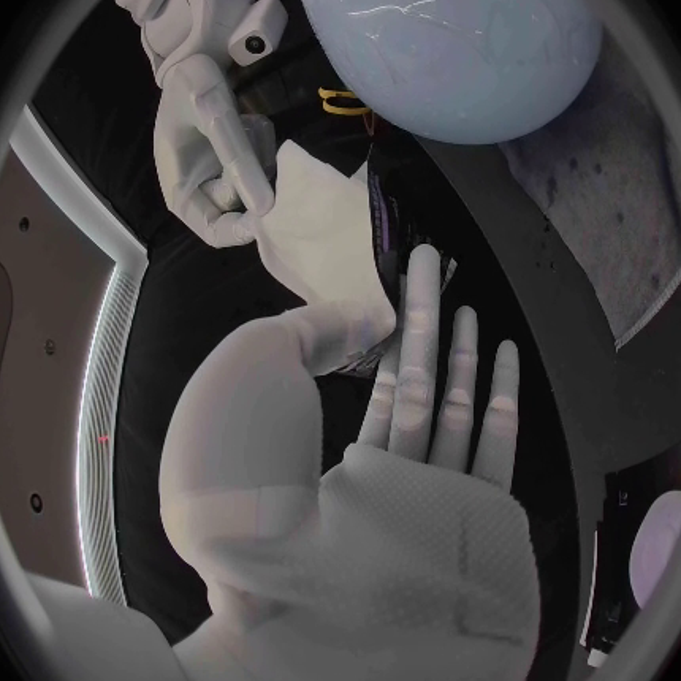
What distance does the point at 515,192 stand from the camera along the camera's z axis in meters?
0.177

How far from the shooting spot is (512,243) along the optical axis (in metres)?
0.203

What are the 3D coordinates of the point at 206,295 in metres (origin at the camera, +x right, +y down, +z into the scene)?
(-0.563, -0.153, 0.805)

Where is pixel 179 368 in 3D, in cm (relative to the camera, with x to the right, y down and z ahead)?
(-64.2, 8.6, 72.3)

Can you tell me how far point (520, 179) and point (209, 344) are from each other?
2.920 feet

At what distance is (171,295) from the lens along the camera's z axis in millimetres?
880

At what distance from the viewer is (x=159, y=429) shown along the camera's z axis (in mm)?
652

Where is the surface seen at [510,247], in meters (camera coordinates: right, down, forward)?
(0.209, -0.092, 0.207)

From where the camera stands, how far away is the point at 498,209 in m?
0.211

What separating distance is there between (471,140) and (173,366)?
1.017m

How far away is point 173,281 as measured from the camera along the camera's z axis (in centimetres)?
91.1

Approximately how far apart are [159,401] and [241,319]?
0.481 metres

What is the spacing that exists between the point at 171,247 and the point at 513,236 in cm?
149.3

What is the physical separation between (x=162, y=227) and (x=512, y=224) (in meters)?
1.655

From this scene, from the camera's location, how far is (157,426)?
0.659 m

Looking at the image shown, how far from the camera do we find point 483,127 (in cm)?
7.5

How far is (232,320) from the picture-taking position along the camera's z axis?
0.729m
